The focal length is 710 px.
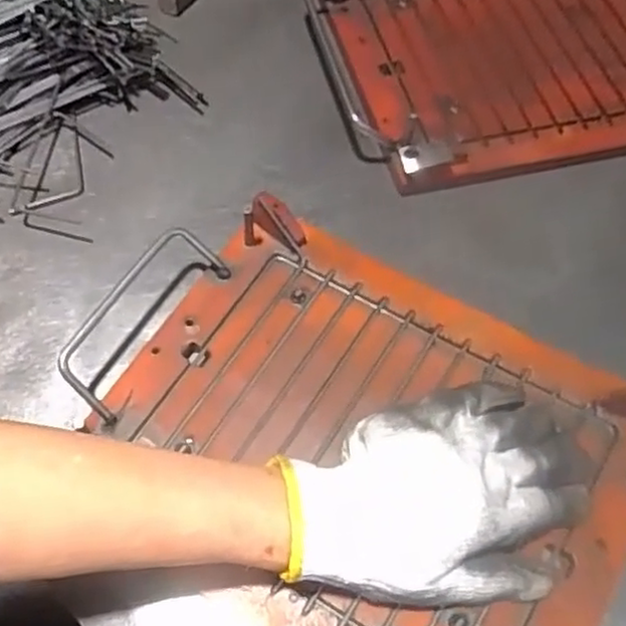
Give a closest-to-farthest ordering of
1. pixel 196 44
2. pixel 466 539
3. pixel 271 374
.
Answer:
pixel 466 539, pixel 271 374, pixel 196 44

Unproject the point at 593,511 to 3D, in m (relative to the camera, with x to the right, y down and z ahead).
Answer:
(0.157, 0.113, 0.408)

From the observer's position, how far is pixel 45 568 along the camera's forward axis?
294 mm

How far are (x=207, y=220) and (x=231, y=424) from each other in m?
0.17

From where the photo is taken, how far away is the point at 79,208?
0.53 metres

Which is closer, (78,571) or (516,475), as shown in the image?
(78,571)

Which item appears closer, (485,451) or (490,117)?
(485,451)

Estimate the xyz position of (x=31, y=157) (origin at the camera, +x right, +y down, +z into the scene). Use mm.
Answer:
(-218, -119, 550)

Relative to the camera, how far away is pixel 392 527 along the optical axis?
355 millimetres

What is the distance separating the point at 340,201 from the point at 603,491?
10.50 inches

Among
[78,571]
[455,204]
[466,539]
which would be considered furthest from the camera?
[455,204]

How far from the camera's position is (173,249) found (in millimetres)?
500

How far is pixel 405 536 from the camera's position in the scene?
35.3cm

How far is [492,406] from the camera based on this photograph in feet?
1.36

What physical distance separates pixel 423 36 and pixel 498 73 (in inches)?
3.10

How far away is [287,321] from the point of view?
46.9cm

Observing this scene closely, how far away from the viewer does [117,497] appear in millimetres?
302

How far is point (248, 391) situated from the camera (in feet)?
1.46

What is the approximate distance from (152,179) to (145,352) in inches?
6.08

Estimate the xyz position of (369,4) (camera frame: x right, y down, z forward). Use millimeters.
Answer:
(45, -258, 638)

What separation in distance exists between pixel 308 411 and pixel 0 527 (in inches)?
8.08

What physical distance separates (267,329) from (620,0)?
16.99 inches

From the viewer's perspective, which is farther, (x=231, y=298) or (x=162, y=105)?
(x=162, y=105)
